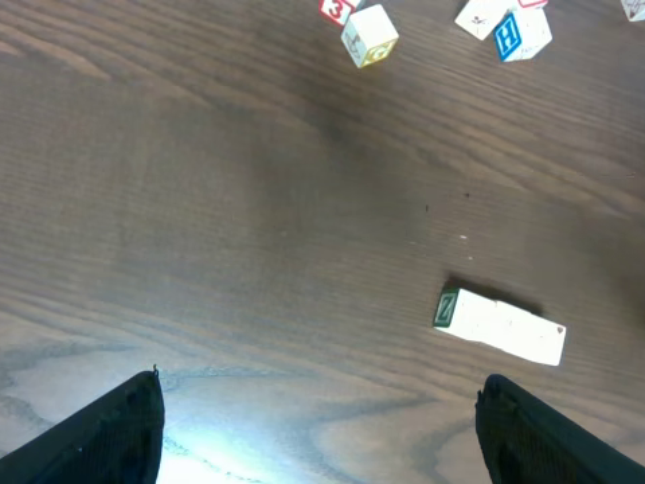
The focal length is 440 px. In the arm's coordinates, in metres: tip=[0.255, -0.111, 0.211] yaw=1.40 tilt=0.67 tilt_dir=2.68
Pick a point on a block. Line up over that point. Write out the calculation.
Block: pixel (370, 35)
Spot straight below the gripper: (250, 344)
Offset right in the picture: about 0.078 m
Offset up in the picture: about 0.229 m
Picture right, in the arm's axes = (cos(yaw), sin(yaw)) = (cos(1.40), sin(1.40)) = (0.170, 0.985)
Picture up, in the arm's axes = (-sin(yaw), cos(yaw)) = (-0.985, 0.170)
Move = offset right * picture right + offset up * picture up = 0.078 * (0.170, 0.985) + 0.229 * (-0.985, 0.170) = (-0.212, 0.116) m
Goal = tip + move = (0.255, -0.111) + (-0.212, 0.116) = (0.043, 0.005) m
Length of the move = sqrt((-0.212)^2 + 0.116^2) = 0.242 m
Lined up before the move (within 0.02 m)? 0.242 >= 0.02, so no
